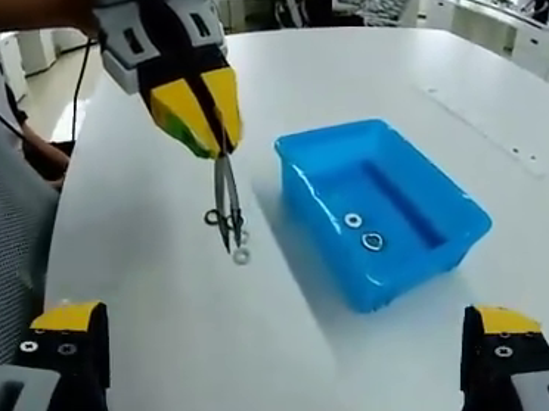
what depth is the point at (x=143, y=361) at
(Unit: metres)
0.18 meters

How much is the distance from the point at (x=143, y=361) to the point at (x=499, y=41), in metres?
3.71 meters

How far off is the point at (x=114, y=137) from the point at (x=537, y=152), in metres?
0.64 meters

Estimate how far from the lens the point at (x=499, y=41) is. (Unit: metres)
2.31 meters

